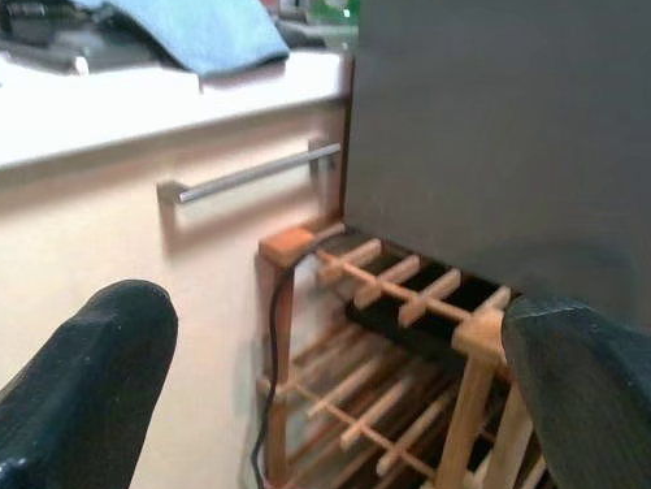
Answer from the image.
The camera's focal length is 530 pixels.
camera depth of point (x=497, y=436):
0.417 metres
camera depth of point (x=307, y=90):
0.474 metres
camera depth of point (x=435, y=319):
0.448 metres
camera depth of point (x=46, y=59):
0.364 metres
